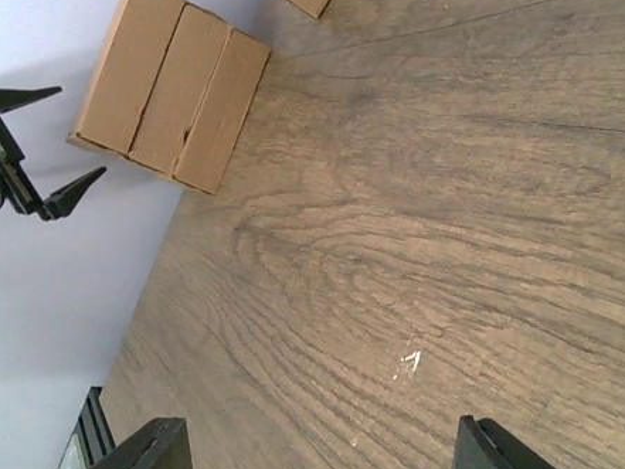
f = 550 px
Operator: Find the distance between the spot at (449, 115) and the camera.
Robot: approx. 14 in
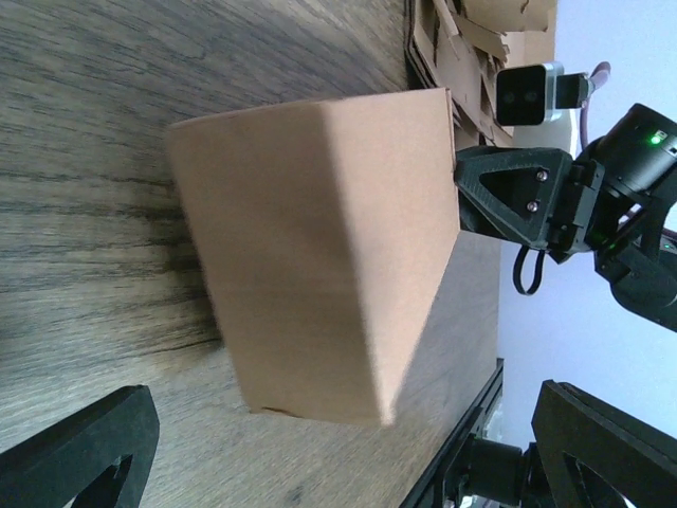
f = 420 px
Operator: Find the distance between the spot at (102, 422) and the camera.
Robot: approx. 3 in
